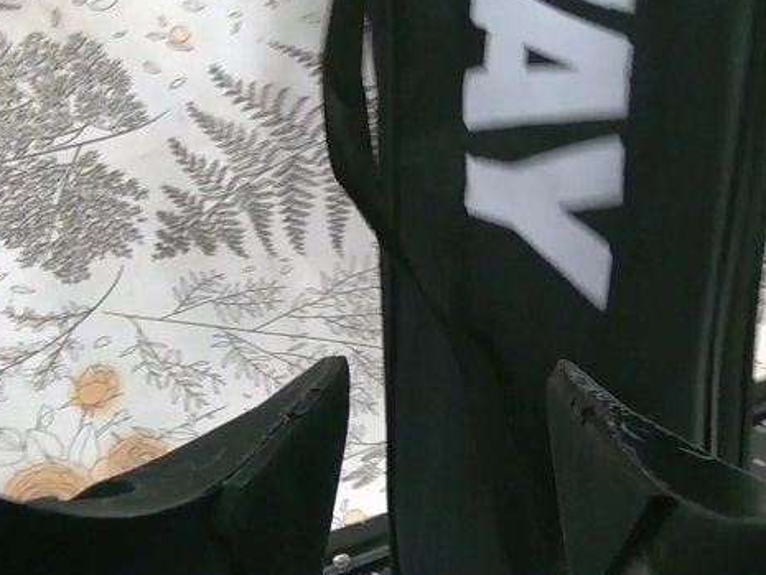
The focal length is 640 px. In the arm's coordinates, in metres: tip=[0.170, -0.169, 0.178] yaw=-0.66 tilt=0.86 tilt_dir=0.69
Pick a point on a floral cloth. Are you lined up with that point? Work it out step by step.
Floral cloth: pixel (149, 249)
Where the gripper would land if lowered straight down: (364, 316)
Gap right in the image ≈ -0.096 m
Gap up in the image ≈ 0.031 m
Image right, in the arm's axes = (cos(yaw), sin(yaw)) = (cos(-0.66), sin(-0.66)) = (0.790, -0.613)
Image up, in the arm's axes = (-sin(yaw), cos(yaw)) = (0.613, 0.790)
Move = gap right * image right + gap up * image up = -0.096 * (0.790, -0.613) + 0.031 * (0.613, 0.790) = (-0.057, 0.083) m
New position = tip + move = (0.170, -0.169) + (-0.057, 0.083) = (0.113, -0.086) m
Distance to move = sqrt((-0.057)^2 + 0.083^2) = 0.101 m
Lined up (within 0.02 m)? 0.101 >= 0.02, so no
